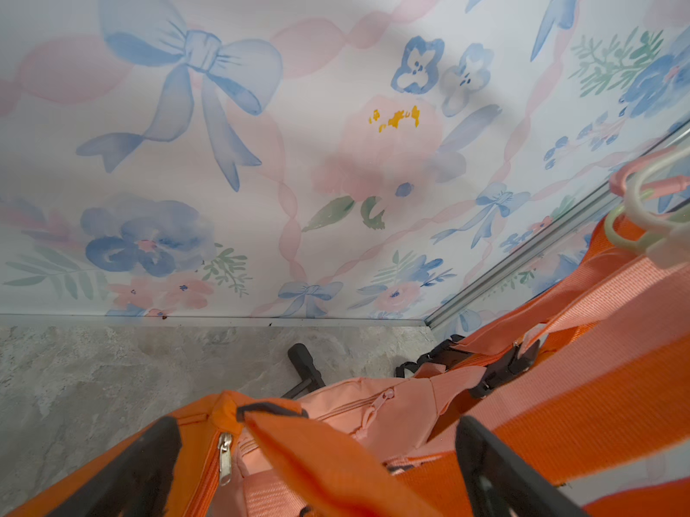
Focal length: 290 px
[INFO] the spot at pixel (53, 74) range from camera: 20.9 centimeters.
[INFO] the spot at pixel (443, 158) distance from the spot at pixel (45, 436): 60.1 centimeters.
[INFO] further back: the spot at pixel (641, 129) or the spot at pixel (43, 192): The spot at pixel (641, 129).
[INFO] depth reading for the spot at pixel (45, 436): 28.8 centimeters.
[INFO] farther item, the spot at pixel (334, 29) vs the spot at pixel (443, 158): The spot at pixel (443, 158).
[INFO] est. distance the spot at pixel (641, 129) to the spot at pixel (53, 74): 84.7 centimeters.
